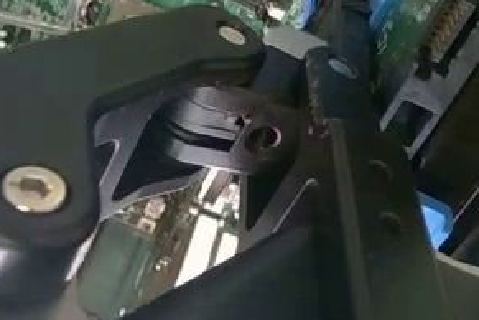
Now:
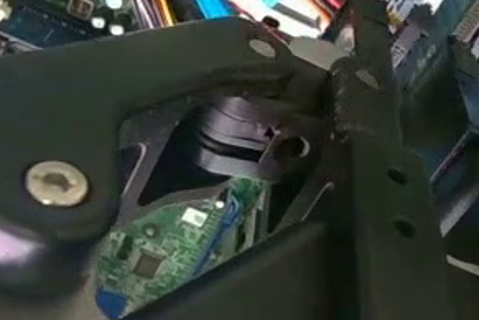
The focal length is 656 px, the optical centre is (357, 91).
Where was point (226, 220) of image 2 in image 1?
hidden
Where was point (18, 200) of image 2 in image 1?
on the gripper
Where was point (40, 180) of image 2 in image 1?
on the gripper
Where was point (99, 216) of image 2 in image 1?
on the gripper
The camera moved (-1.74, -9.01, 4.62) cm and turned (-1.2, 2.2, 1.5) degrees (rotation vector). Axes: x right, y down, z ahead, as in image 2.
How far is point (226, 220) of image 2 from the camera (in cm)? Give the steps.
Match in image 1: hidden, so can't triangulate
Depth by eye ≈ 38.3 cm
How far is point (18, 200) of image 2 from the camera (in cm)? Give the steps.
Match in image 1: it moves with the camera, so can't triangulate
Depth by eye ≈ 6.3 cm
